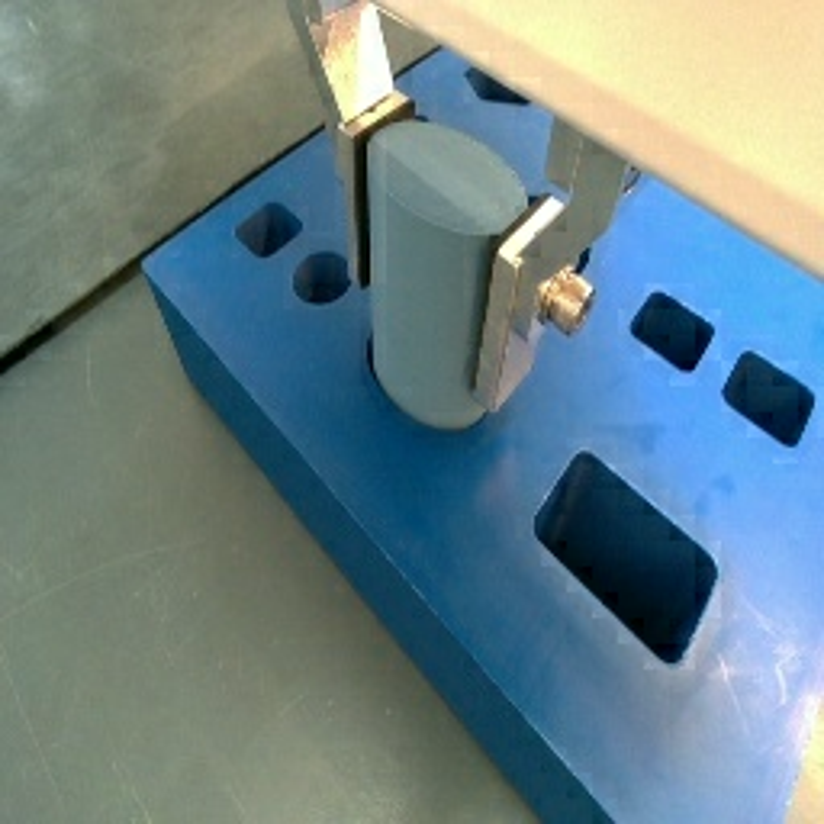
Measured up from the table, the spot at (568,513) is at 24 mm.
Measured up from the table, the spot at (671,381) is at 48 mm.
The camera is 175 mm above the table.
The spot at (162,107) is 39 mm above the table.
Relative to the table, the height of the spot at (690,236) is 48 mm.
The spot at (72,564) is 0 mm above the table.
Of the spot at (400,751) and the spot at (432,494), the spot at (400,751) is lower.
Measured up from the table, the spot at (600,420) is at 48 mm.
